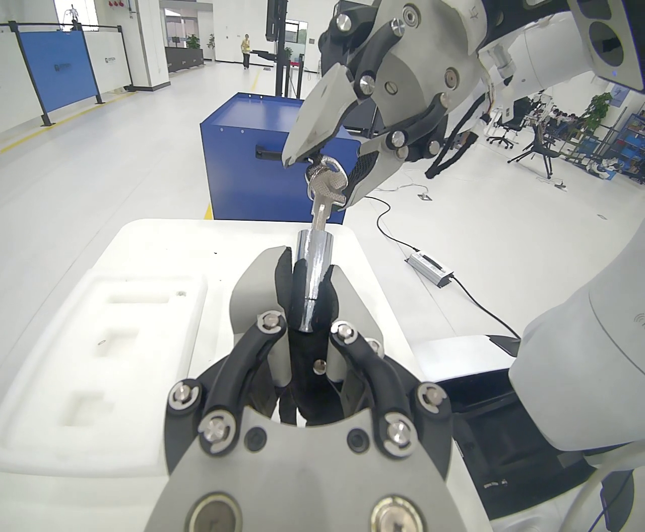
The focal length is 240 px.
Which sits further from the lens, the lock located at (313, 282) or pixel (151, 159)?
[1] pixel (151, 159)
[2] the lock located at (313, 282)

[1]

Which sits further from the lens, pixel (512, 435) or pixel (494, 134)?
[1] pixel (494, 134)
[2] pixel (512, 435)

[1]

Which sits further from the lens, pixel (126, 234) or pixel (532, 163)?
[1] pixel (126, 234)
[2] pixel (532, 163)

[2]

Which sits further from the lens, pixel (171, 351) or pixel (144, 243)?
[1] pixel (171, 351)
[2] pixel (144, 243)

[2]

